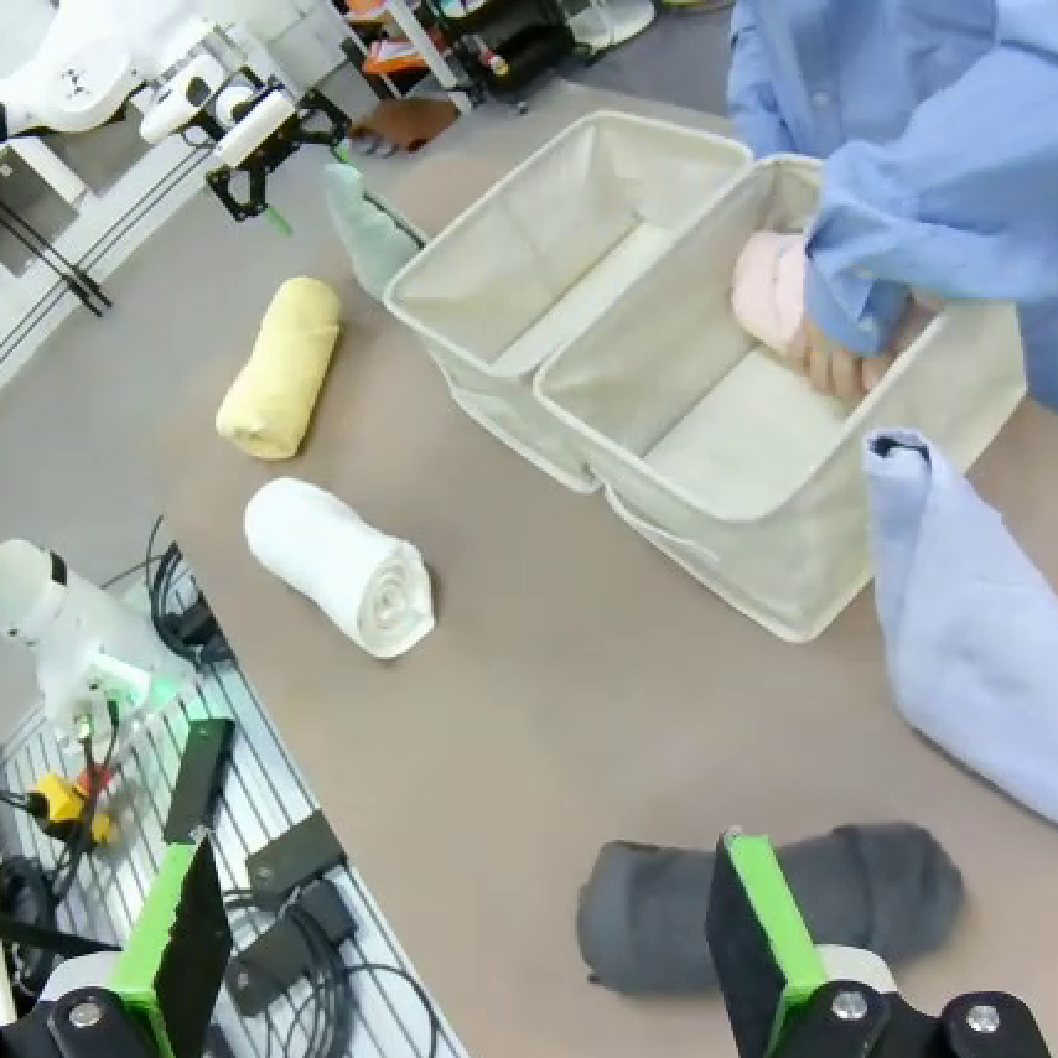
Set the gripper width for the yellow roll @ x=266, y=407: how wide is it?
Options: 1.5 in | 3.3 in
3.3 in

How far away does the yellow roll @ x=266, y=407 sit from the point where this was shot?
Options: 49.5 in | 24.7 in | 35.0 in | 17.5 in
35.0 in

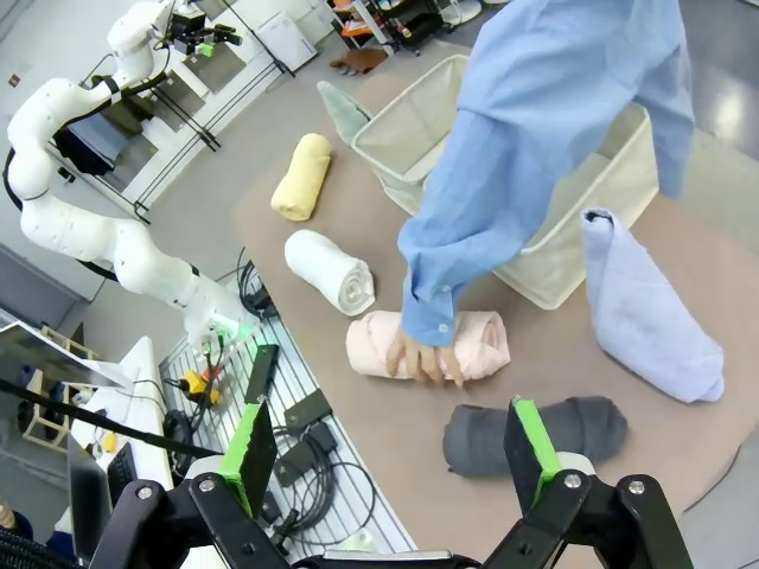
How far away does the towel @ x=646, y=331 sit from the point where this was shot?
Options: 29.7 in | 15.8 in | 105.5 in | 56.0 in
15.8 in

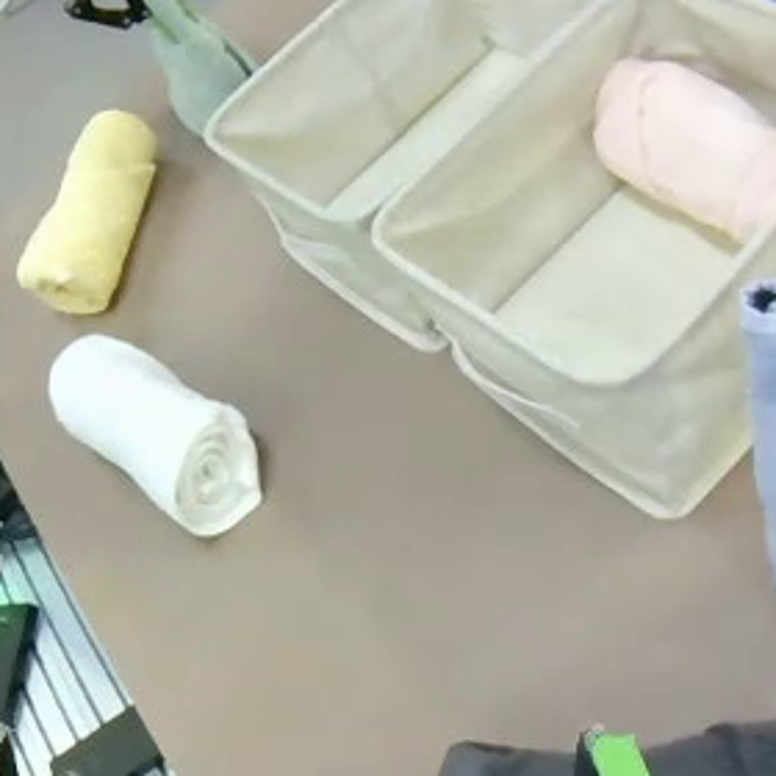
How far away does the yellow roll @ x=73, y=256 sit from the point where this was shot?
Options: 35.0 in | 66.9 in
35.0 in

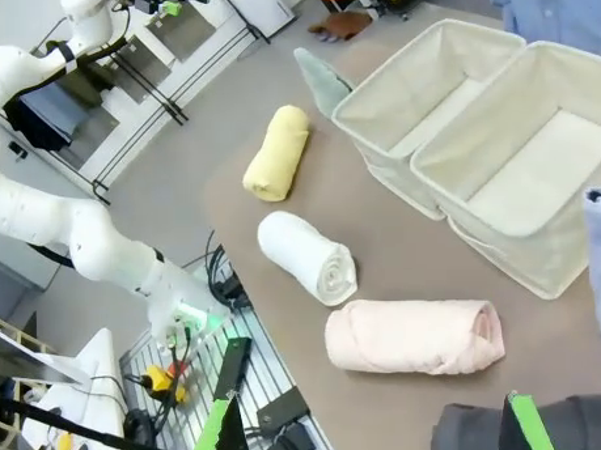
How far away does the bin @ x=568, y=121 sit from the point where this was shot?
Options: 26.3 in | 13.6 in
26.3 in

